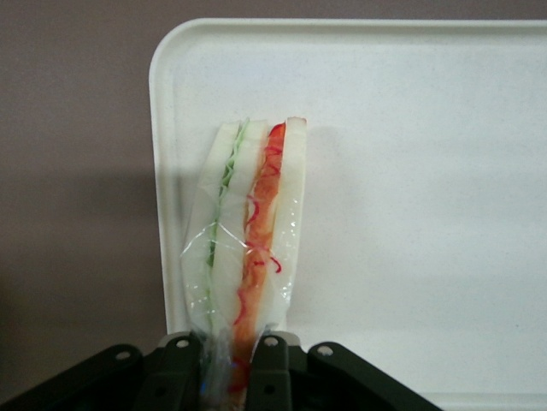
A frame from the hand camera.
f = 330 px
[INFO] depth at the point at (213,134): 0.21 m
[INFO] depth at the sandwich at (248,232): 0.14 m
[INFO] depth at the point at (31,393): 0.09 m
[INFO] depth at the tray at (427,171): 0.21 m
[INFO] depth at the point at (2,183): 0.22 m
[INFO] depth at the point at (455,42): 0.19 m
